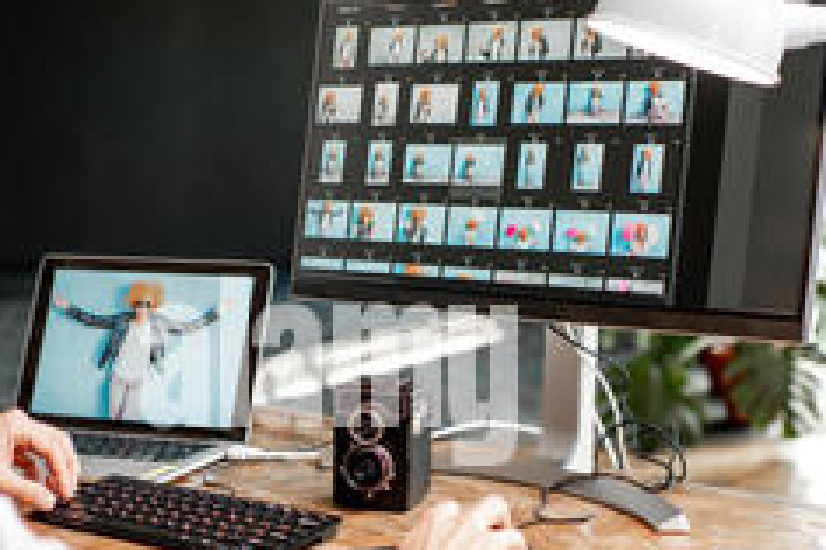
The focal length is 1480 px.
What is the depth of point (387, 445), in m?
1.578
